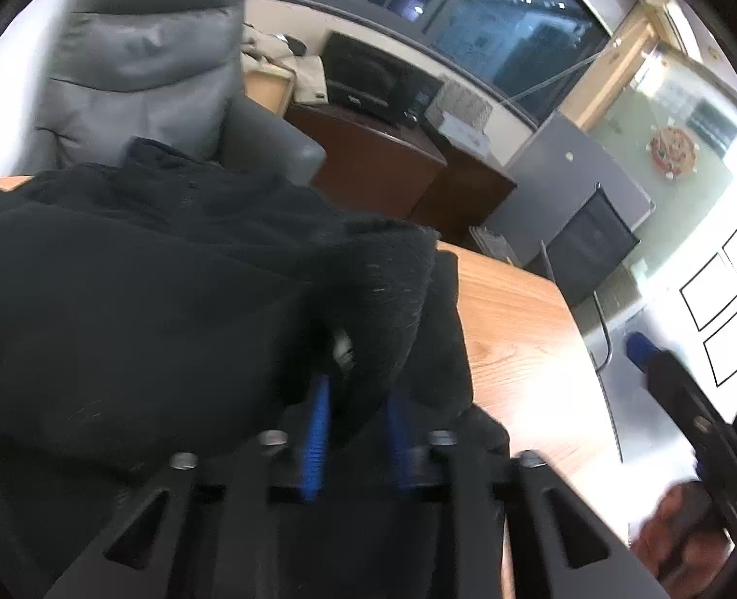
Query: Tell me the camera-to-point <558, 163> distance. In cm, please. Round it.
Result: 135
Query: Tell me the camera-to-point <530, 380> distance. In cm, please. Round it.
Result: 39
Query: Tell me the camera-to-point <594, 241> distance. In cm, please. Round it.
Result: 103
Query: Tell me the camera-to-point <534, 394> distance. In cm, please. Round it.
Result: 37
